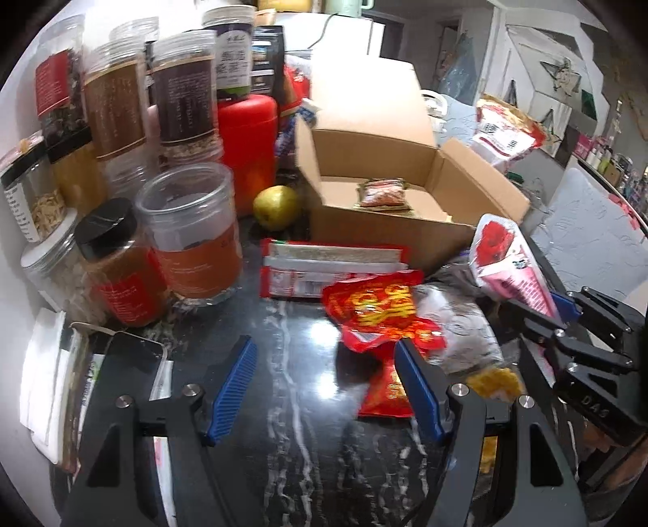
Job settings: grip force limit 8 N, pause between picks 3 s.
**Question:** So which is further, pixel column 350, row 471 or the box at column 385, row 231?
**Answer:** box at column 385, row 231

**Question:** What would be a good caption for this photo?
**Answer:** Black grippers with blue pads reach over a crowded counter of jars and snack packets.

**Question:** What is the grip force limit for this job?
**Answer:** The grip force limit is 8 N.

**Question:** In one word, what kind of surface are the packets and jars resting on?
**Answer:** Countertop

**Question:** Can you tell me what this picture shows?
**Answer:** A cluttered dark countertop with jars, snack packets, a yellowish-green fruit and an open cardboard box, with black gripper parts with blue pads in the foreground.

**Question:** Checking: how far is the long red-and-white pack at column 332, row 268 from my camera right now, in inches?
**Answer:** 8.7

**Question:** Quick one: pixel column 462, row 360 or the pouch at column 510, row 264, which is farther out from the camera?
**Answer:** pixel column 462, row 360

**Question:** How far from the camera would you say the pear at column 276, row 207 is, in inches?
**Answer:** 10.5

